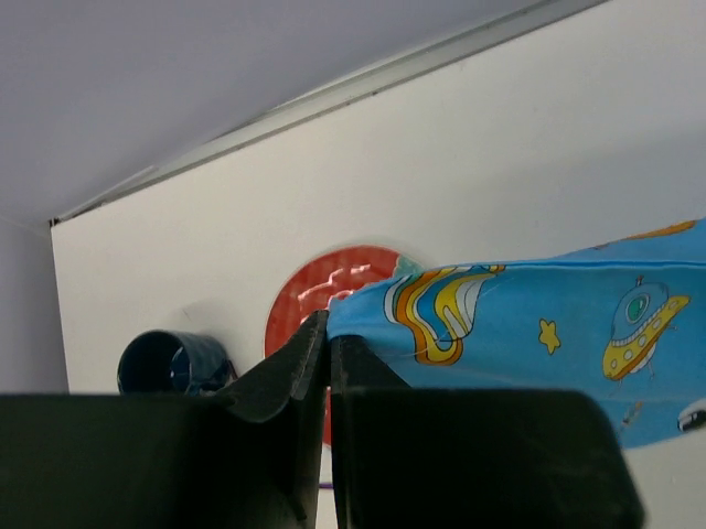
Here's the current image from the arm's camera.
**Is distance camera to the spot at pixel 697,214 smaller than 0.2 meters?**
no

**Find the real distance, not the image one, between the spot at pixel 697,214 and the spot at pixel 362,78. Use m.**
0.392

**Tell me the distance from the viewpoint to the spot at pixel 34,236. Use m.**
0.630

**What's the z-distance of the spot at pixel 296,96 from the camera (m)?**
0.546

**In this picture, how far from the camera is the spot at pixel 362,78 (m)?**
0.537

